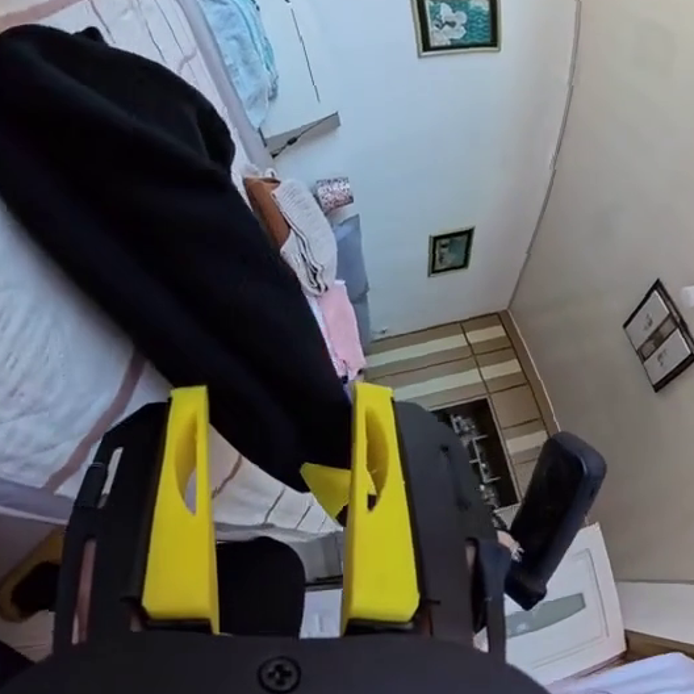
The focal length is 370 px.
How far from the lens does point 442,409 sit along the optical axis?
4041mm

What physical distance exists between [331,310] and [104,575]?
0.92 m

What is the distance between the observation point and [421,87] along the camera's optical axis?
2112 mm

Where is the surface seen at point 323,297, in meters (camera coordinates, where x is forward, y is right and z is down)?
(0.948, -0.056, -0.127)

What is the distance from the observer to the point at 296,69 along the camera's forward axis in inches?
70.37

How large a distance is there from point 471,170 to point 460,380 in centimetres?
226.1

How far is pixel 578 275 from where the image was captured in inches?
117.65

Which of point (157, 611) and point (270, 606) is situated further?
point (270, 606)

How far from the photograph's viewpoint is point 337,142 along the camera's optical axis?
7.558ft

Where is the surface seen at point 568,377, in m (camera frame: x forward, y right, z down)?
(3.453, 2.261, 0.246)

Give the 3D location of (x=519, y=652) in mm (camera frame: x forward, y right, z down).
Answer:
(1565, 1115, 1659)

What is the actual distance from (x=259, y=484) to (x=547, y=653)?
2335 mm

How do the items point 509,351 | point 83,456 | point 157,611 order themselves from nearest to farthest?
point 157,611
point 83,456
point 509,351

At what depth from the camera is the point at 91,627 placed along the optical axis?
0.139 feet

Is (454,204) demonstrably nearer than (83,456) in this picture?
No

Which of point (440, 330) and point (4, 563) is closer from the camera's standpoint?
point (4, 563)

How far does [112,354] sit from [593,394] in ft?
12.55

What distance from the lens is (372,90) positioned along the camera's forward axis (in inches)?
81.14

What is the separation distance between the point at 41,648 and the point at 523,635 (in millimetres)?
2343

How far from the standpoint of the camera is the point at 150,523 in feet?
0.21

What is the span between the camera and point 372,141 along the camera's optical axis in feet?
7.76

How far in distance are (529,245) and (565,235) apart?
0.60 meters

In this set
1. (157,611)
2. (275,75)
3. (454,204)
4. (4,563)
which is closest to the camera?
(157,611)
